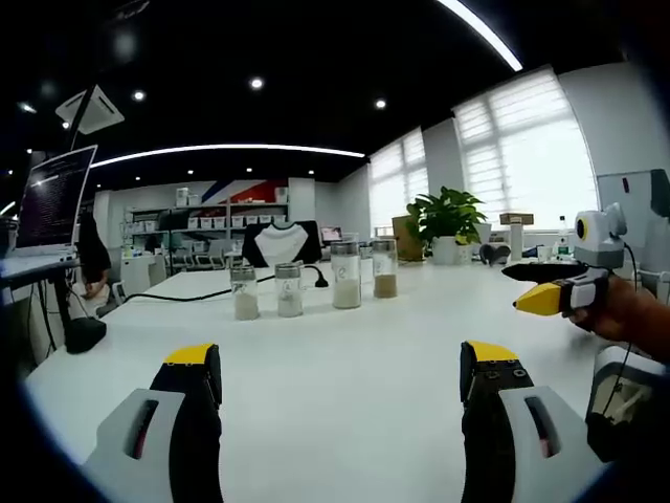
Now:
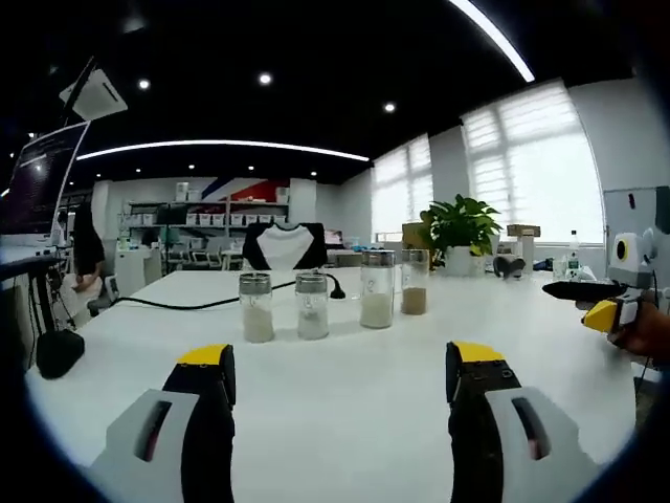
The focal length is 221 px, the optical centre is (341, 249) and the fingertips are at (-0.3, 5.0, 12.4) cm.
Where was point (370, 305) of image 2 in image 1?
[340, 289]
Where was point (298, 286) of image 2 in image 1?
[277, 273]
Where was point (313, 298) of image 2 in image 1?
[289, 283]
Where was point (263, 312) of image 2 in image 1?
[250, 297]
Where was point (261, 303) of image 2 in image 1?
[249, 289]
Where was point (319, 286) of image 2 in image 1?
[294, 272]
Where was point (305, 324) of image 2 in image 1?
[282, 304]
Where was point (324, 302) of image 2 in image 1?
[298, 286]
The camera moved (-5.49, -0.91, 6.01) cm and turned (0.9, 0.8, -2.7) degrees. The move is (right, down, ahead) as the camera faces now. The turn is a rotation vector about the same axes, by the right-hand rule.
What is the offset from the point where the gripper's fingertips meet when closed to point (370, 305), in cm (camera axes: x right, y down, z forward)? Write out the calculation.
Match in image 1: (340, 289)
Lens distortion: small
With the camera's turn undone = (340, 289) rotated by (-0.9, -0.8, 2.7) degrees = (335, 292)
Disparity in x = 335 - 370 = -35 px
Pixels from centre = 335 - 341 = -6 px
Depth = (focal length * move right - pixels from centre * move ahead) / disparity = (221 * (-5.49) - (-6) * 6.01) / (-35) = (-1213.29 - (-36.06)) / (-35) = -1177.23 / (-35) = 33.6 cm
Right of the camera ≈ 4.4 cm
Down from the camera ≈ 8.8 cm
Offset = (right, down, depth) - fingertips = (4.4, 8.8, 33.6) - (-0.3, 5.0, 12.4) = (4.7, 3.8, 21.2) cm
Between the fingers? no
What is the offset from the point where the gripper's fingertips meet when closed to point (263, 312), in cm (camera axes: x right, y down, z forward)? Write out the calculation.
Match in image 1: (250, 297)
Lens distortion: too large to triangulate
Depth by eye ≈ 26.2 cm
Right of the camera ≈ -10.1 cm
Down from the camera ≈ 8.1 cm
Offset = (right, down, depth) - fingertips = (-10.1, 8.1, 26.2) - (-0.3, 5.0, 12.4) = (-9.8, 3.1, 13.8) cm
Between the fingers? no
